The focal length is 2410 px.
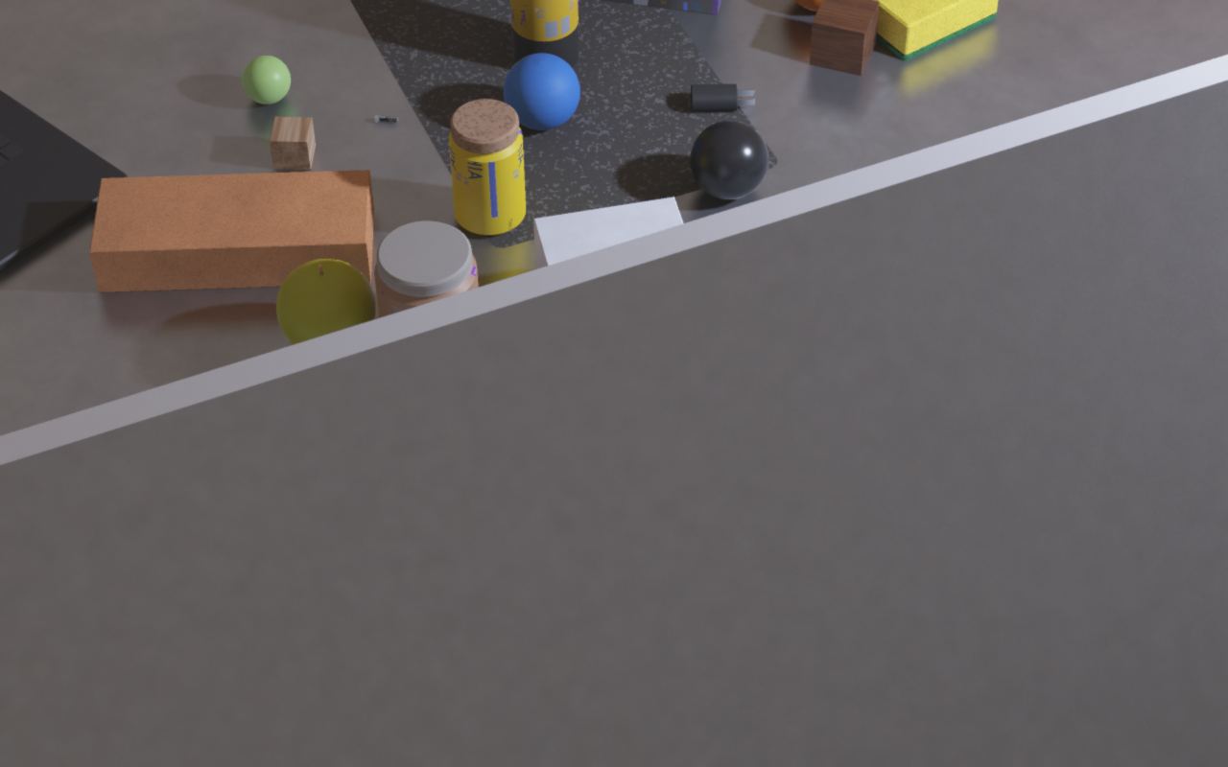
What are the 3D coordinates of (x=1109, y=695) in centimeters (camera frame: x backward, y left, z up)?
(-192.4, -39.6, -24.9)

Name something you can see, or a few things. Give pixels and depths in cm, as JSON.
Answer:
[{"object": "jar", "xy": [487, 167], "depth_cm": 196.2}, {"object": "ball", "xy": [266, 80], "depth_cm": 211.4}]

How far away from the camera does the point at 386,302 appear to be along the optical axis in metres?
1.852

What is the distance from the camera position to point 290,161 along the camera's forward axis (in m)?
2.078

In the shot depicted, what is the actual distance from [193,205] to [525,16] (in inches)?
13.80

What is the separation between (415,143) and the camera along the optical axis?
82.95 inches

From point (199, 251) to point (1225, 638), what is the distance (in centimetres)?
88.6

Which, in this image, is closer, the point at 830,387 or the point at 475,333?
the point at 475,333

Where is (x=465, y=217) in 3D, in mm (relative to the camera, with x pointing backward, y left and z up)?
(-2011, 124, 139)

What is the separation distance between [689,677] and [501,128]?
1.734 feet

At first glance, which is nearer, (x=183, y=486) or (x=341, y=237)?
(x=183, y=486)

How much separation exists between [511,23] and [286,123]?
22.8 centimetres

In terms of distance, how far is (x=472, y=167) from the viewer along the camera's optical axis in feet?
6.444

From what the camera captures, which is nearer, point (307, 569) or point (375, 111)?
point (307, 569)

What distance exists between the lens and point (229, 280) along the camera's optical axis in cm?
197.7

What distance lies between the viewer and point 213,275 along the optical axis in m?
1.973

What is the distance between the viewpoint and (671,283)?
136.8cm

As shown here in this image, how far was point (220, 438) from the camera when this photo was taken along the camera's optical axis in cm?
130.2
